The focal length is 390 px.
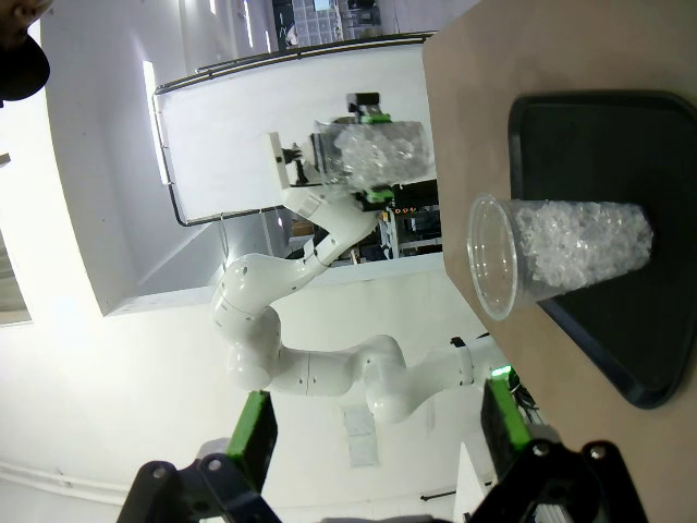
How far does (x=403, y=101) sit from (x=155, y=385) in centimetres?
229.0

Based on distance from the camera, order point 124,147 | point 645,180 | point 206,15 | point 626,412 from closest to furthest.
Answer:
1. point 645,180
2. point 626,412
3. point 124,147
4. point 206,15

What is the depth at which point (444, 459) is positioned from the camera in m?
2.474

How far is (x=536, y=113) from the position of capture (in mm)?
406

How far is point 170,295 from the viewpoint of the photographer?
2.115 metres

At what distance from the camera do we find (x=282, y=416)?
2.284 metres

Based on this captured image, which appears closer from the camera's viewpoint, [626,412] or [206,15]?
[626,412]

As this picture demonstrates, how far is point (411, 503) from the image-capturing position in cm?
258.1

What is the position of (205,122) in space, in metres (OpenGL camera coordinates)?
(-0.907, 0.951, -2.206)

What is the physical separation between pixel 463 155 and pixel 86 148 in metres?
2.304

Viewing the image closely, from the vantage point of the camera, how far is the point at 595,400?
0.366m

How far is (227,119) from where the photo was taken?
2206mm

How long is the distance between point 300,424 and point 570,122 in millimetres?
2326

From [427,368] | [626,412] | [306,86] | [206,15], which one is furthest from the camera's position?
[206,15]

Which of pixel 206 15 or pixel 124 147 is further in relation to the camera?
pixel 206 15

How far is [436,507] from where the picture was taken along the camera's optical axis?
252.9 centimetres

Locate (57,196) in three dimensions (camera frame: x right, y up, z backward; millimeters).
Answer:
(-1629, 429, -1705)

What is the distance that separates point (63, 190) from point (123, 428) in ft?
5.226

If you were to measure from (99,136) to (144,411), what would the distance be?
1.819 metres

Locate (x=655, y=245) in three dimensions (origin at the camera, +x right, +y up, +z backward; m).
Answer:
(0.252, 0.023, -0.250)

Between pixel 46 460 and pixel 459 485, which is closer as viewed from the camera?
pixel 459 485

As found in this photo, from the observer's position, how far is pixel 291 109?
7.201 feet

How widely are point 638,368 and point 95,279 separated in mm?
2480
